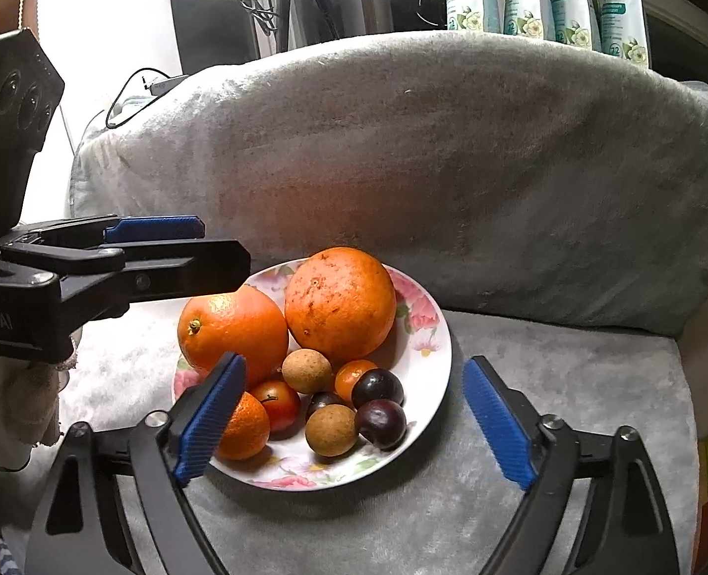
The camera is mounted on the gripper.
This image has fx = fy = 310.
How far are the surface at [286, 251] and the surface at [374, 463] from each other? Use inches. Approximately 7.1 in.
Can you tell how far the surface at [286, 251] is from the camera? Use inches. Approximately 9.9 in.
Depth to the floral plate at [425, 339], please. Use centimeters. Approximately 18.0 cm.
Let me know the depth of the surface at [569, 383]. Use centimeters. Approximately 15.5 cm.
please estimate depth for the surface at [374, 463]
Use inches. Approximately 4.8 in.
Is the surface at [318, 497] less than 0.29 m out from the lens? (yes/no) Yes.
